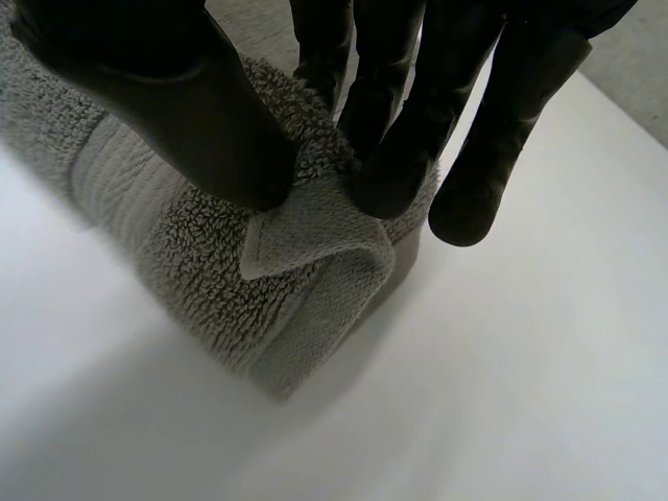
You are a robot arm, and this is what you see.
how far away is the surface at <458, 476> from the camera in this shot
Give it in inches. I'd say 7.0 in.
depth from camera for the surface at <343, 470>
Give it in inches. It's roughly 6.2 in from the lens.
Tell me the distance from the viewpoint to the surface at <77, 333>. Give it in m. Around 0.143 m.
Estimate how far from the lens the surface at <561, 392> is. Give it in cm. Roughly 22.5 cm from the viewpoint.
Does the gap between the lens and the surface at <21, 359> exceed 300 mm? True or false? false
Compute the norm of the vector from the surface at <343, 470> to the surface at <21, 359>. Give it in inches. I'd say 4.8 in.
